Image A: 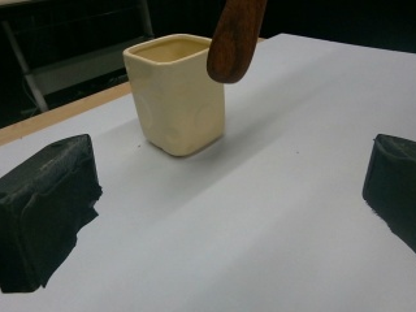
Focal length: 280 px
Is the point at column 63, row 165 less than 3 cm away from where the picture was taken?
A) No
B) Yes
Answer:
A)
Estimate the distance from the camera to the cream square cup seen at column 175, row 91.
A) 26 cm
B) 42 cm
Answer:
A)
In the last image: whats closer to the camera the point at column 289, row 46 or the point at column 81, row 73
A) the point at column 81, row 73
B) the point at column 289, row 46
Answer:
B)
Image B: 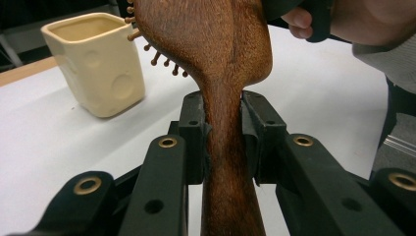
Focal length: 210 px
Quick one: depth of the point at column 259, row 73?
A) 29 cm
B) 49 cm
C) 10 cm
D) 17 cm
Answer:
C)
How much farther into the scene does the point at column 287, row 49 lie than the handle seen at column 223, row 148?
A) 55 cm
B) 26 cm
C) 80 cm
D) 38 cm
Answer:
D)
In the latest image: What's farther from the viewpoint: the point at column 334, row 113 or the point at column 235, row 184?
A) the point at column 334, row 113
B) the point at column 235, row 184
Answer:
A)
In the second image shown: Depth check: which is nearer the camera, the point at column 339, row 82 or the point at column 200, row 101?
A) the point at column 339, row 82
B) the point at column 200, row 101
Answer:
B)
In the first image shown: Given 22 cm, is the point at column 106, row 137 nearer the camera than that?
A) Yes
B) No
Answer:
B)
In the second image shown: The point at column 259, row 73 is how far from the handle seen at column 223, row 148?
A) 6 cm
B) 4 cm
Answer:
B)
